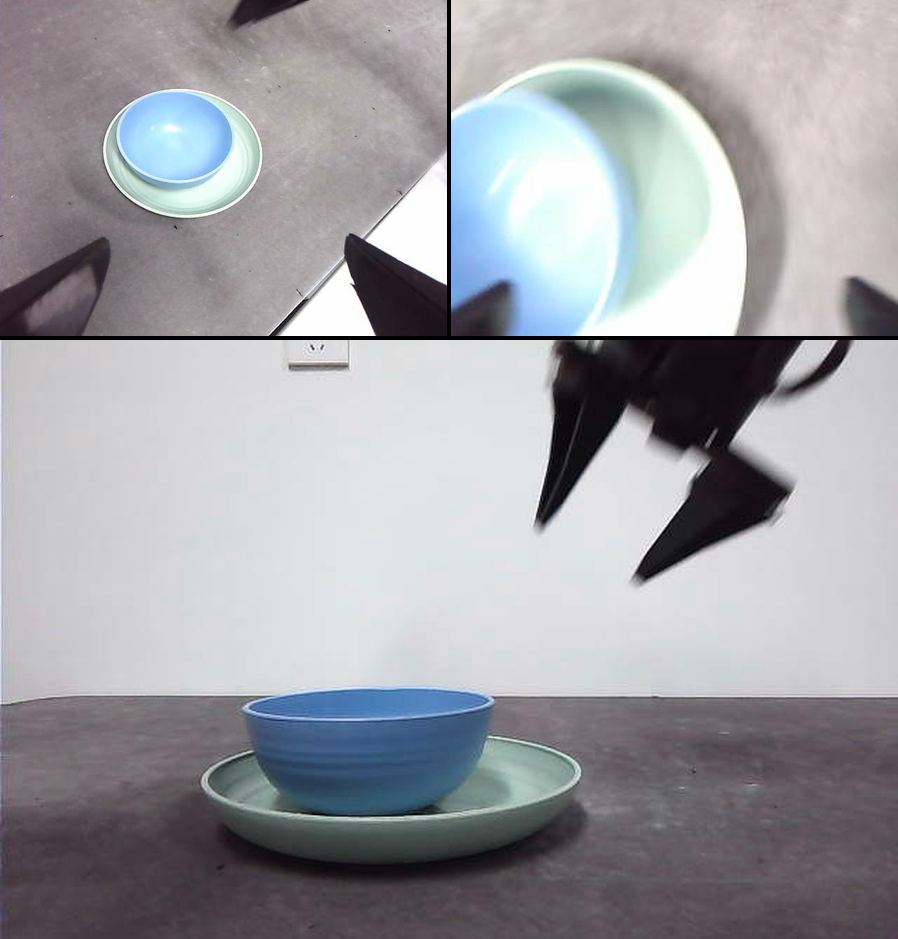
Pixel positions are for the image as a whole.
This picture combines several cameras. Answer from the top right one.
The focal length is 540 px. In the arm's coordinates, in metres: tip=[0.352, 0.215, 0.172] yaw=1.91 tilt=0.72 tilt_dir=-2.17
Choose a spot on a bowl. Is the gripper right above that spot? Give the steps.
Bowl: pixel (504, 208)
Spot straight below the gripper: (821, 284)
Offset right in the image ≈ -0.163 m
Offset up in the image ≈ 0.037 m
Image right, in the arm's axes = (cos(yaw), sin(yaw)) = (cos(1.91), sin(1.91)) = (-0.333, 0.943)
Image up, in the arm's axes = (-sin(yaw), cos(yaw)) = (-0.943, -0.333)
Move = offset right × image right + offset up × image up = -0.163 × (-0.333, 0.943) + 0.037 × (-0.943, -0.333) = (0.019, -0.166) m
New position = tip + move = (0.352, 0.215) + (0.019, -0.166) = (0.371, 0.049) m
Distance to move = √(0.019² + (-0.166)²) = 0.167 m
Lined up (within 0.02 m)? 0.167 ≥ 0.02, so no
